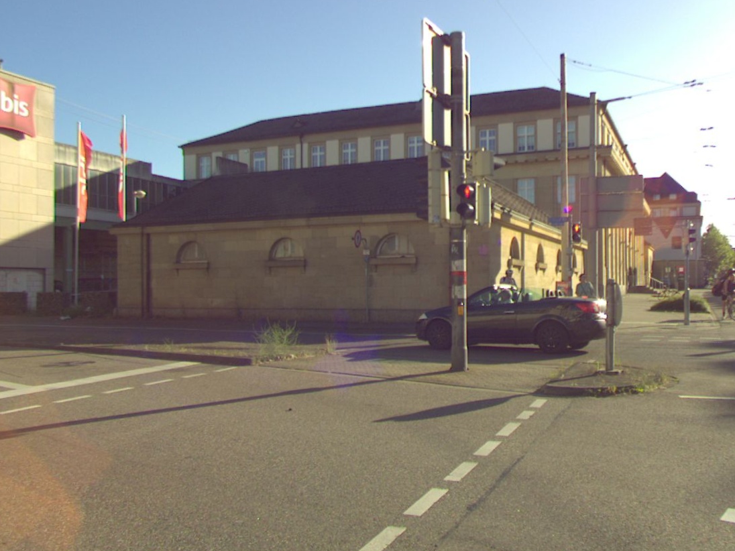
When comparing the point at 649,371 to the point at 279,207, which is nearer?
the point at 649,371

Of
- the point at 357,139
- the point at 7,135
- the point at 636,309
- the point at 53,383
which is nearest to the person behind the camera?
the point at 53,383

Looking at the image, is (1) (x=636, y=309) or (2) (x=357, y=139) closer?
(1) (x=636, y=309)

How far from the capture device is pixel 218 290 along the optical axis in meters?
25.6

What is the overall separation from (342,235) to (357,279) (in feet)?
5.23

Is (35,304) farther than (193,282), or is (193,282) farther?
(35,304)

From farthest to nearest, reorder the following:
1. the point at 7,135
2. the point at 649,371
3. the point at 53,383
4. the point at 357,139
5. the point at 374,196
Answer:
1. the point at 357,139
2. the point at 7,135
3. the point at 374,196
4. the point at 53,383
5. the point at 649,371

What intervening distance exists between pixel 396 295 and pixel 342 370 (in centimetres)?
1207

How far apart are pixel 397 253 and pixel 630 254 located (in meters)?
47.9

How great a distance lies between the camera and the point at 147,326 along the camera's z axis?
24984 millimetres

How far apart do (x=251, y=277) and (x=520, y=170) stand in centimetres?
2746

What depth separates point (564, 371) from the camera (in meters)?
9.22

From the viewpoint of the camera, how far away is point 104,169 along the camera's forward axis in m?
48.3

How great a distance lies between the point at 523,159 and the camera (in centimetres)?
4590

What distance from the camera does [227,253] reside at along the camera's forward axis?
25402 millimetres

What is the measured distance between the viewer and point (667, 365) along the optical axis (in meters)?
9.93

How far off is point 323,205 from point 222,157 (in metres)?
37.3

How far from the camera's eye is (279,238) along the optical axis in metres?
24.4

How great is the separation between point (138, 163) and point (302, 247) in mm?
26610

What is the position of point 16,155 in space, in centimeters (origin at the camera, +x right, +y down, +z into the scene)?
(-1696, -569, 3387)

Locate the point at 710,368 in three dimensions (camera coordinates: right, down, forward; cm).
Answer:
(512, 135, 964)

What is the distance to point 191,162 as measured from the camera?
198ft

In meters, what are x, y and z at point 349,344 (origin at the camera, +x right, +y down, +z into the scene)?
(-0.39, 1.58, 15.94)
